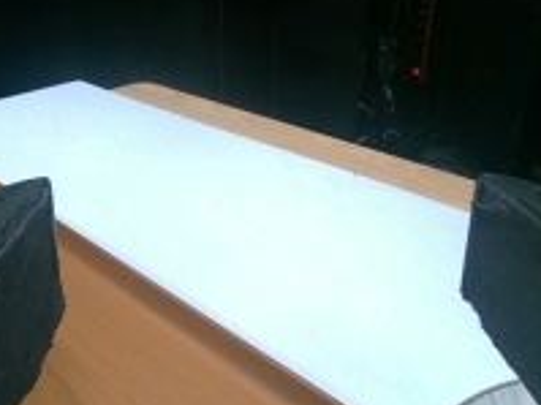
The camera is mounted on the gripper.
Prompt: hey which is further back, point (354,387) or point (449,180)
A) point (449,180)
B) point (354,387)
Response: A

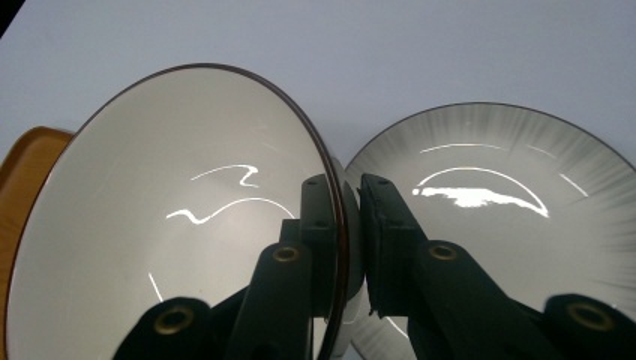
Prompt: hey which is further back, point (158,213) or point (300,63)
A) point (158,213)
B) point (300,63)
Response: B

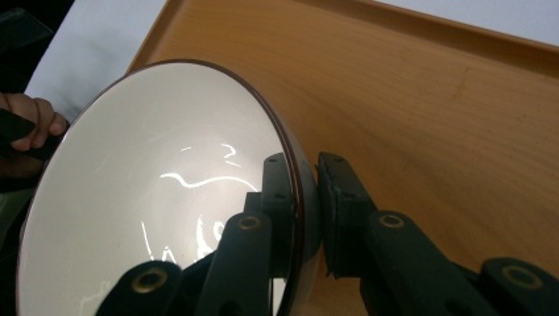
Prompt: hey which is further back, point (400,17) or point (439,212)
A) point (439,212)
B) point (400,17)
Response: B

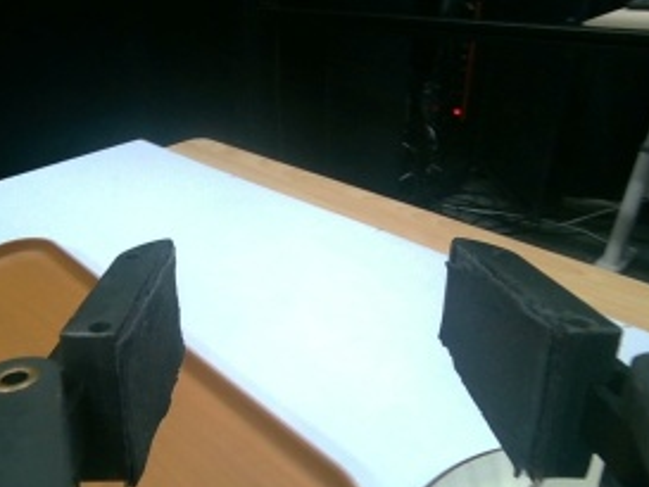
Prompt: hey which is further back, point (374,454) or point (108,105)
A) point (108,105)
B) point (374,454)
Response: A

